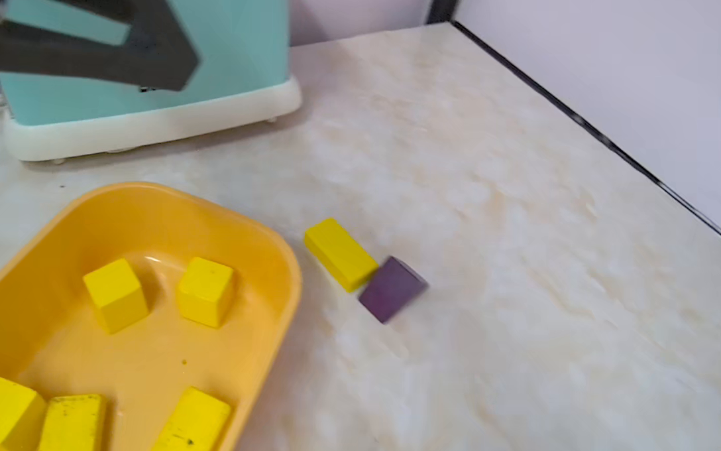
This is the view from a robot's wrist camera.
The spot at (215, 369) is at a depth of 28 centimetres.
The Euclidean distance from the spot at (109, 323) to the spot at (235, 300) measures 9 centimetres.
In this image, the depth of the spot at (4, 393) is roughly 21 centimetres.
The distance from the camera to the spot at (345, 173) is 44 centimetres.
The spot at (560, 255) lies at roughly 43 centimetres from the camera.
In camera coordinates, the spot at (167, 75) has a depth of 16 centimetres.
